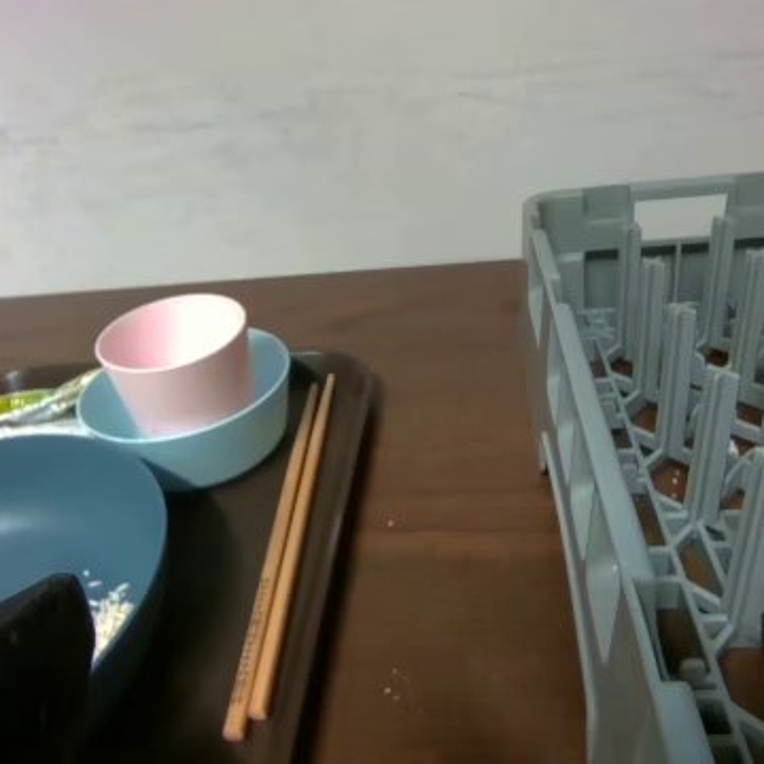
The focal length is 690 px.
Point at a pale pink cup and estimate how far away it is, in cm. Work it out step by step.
Location: (172, 402)
Endpoints: (115, 385), (246, 341)
Span in the image = √((246 − 115)² + (385 − 341)²) = 138 px
Real span ≈ 6.6 cm
Distance from the camera = focal length × real span ÷ span in the image = 690 × 6.6 ÷ 138 = 33.0 cm
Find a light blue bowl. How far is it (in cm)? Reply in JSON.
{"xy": [196, 459], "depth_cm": 36.1}
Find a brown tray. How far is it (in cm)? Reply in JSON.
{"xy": [162, 724], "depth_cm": 26.3}
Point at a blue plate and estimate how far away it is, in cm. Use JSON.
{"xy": [39, 508], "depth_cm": 35.2}
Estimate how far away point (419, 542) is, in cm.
33.5
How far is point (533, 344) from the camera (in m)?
0.39
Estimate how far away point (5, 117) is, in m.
0.58
